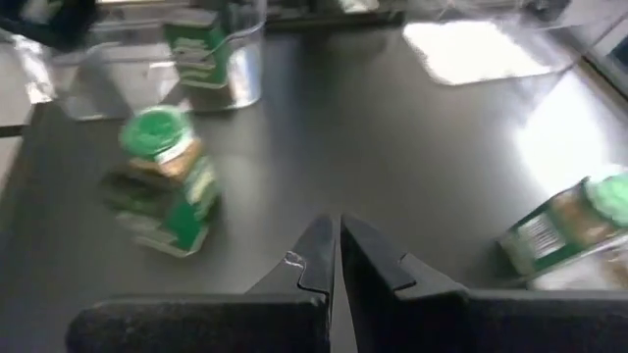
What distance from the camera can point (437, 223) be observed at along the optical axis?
31.5 centimetres

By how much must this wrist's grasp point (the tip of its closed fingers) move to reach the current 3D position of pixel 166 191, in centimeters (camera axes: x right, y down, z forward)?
(-11.6, -0.6, 12.2)

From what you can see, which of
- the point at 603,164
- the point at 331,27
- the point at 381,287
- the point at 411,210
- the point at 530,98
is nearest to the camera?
the point at 381,287

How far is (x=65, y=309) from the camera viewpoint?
0.842ft

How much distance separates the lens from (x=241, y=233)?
0.300 m

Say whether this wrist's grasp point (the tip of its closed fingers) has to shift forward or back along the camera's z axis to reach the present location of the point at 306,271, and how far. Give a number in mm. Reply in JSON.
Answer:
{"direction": "back", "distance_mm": 43}

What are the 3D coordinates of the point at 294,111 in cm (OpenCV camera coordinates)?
(-2.1, -7.7, 38.9)

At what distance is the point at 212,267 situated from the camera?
0.281 m

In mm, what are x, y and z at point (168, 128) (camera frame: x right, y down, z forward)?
(-102, -32, 226)

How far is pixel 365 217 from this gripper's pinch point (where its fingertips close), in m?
0.212

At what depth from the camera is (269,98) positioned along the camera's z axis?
0.399m

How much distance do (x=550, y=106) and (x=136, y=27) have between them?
571 millimetres

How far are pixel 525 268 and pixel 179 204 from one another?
0.986 ft

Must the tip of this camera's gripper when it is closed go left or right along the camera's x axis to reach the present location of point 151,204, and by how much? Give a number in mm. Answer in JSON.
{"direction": "left", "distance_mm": 124}

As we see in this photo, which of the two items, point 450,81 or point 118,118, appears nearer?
point 118,118

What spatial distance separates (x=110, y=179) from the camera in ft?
0.754

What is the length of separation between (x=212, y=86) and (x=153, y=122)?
5.85 inches

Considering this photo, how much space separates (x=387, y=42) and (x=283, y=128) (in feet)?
0.749

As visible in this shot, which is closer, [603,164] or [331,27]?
[603,164]

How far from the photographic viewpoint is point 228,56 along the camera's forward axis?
0.333m

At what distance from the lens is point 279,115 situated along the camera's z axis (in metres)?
0.384

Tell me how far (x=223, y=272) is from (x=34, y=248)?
0.560 ft

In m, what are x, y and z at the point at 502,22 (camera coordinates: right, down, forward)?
(0.310, -0.247, 0.514)

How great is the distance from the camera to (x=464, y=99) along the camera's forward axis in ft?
1.362

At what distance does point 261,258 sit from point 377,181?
14.3cm

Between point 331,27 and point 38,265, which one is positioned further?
point 331,27

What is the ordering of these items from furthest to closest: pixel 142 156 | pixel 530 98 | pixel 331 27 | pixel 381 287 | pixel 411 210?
pixel 331 27 > pixel 530 98 > pixel 411 210 > pixel 142 156 > pixel 381 287
